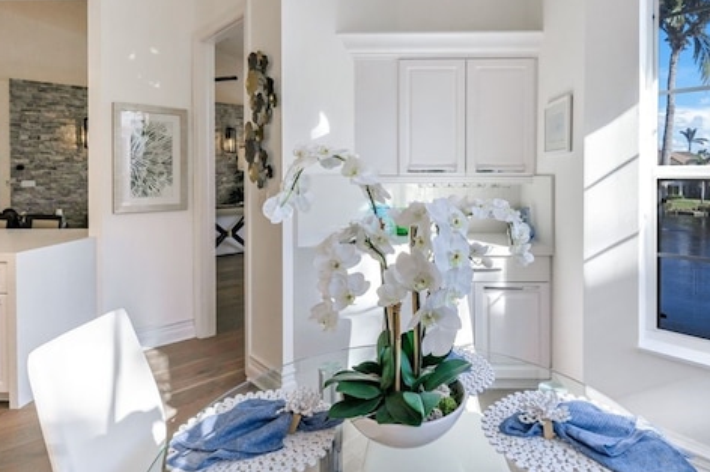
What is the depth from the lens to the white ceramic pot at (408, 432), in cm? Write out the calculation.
Edges: (360, 433), (466, 395)
Actual span parallel to the image plane ≈ 22.6 cm
Apparent span = √((466 − 360)² + (433 − 395)²) = 113 px
Focal length ≈ 430 px
Distance from the camera = focal length × actual span ÷ apparent span = 430 × 22.6 ÷ 113 = 86.0 cm
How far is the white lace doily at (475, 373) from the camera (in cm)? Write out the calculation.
Edges: (458, 348), (483, 392)
Actual span parallel to the image plane ≈ 16.0 cm
Apparent span = √((483 − 458)² + (392 − 348)²) = 51 px
Distance from the camera = focal length × actual span ÷ apparent span = 430 × 16.0 ÷ 51 = 134.9 cm
